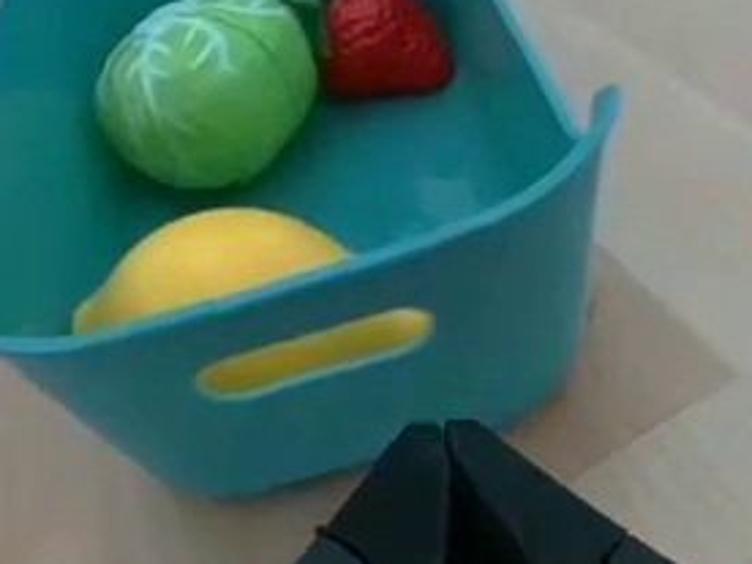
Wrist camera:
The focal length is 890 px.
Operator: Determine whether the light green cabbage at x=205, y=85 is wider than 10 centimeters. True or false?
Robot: False
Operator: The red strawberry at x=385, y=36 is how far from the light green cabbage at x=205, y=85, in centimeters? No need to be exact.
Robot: 5
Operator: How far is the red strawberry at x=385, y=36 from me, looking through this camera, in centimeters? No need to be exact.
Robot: 21
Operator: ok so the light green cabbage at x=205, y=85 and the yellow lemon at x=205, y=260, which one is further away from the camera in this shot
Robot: light green cabbage
